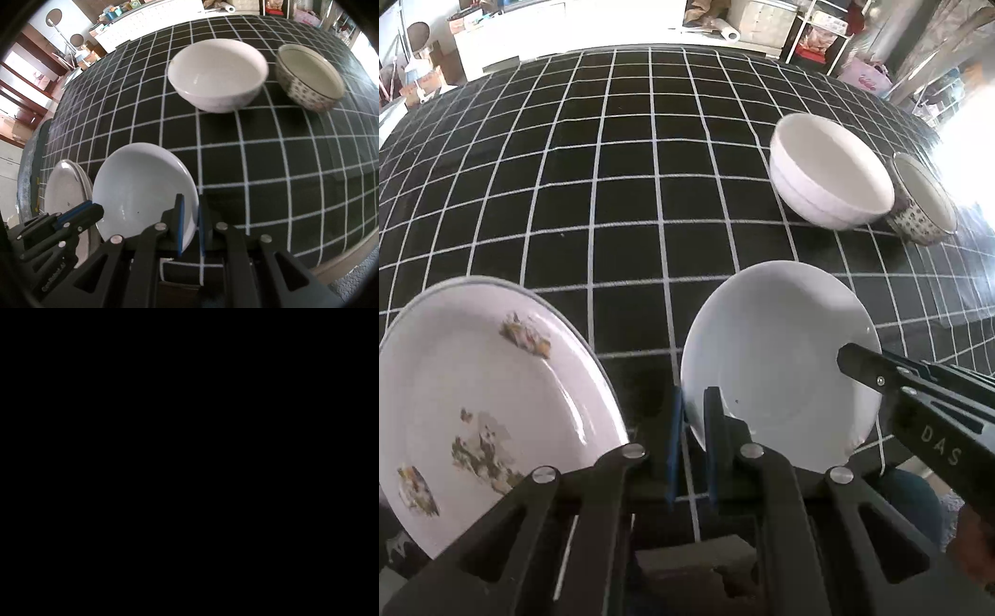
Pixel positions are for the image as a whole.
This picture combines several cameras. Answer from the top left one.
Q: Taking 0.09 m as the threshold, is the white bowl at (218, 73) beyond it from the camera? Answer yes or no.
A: yes
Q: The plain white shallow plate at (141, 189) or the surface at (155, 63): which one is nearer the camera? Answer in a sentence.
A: When the plain white shallow plate at (141, 189) and the surface at (155, 63) are compared by distance to the camera, the closer is the plain white shallow plate at (141, 189).
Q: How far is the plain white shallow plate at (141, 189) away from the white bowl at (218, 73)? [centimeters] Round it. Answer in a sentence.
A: The Euclidean distance from the plain white shallow plate at (141, 189) to the white bowl at (218, 73) measures 17 cm.
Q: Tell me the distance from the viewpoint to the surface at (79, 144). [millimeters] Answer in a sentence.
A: Along the camera's viewing axis, the surface at (79, 144) is 244 mm out.
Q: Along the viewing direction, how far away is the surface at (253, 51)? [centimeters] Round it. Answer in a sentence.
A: The surface at (253, 51) appears at a camera distance of 12 cm.
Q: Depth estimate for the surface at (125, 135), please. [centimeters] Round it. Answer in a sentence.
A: The z-distance from the camera to the surface at (125, 135) is 21 cm.
